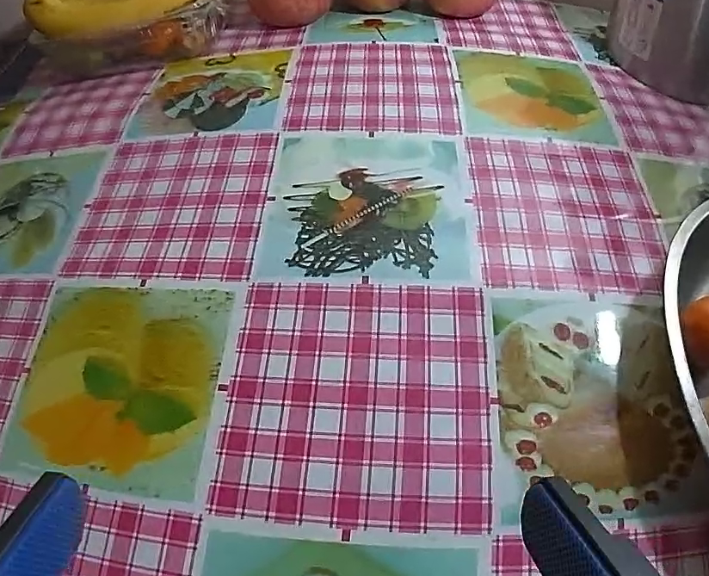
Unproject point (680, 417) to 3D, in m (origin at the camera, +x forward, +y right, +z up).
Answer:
(0.220, 0.162, -0.060)

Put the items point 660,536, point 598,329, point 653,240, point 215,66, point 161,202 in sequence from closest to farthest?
point 660,536, point 598,329, point 653,240, point 161,202, point 215,66

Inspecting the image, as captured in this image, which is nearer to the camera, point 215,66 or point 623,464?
point 623,464

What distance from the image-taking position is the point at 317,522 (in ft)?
0.659

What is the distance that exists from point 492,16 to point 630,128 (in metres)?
0.188

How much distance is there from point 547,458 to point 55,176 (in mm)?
361

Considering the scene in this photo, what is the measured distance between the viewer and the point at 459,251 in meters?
0.280

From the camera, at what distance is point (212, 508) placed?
0.668 ft

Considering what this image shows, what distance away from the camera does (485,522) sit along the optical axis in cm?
19.9

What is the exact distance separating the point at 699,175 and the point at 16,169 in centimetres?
51.0

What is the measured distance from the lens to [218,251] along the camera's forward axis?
286mm

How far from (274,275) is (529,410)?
0.145 meters

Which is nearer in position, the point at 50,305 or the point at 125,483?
the point at 125,483

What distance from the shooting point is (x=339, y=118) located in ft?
1.140

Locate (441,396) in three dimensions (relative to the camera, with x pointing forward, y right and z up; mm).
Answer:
(233, 40, -48)

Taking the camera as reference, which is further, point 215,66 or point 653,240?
point 215,66

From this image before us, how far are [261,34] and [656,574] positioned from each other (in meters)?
0.480

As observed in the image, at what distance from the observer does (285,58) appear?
15.70 inches

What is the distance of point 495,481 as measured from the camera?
0.684 ft

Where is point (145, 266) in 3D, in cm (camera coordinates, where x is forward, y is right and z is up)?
(28.2, -11.7, 1.3)

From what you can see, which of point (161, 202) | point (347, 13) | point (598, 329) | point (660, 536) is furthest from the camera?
point (347, 13)

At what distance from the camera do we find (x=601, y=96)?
0.363 metres

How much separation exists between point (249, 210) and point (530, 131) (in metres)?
0.195
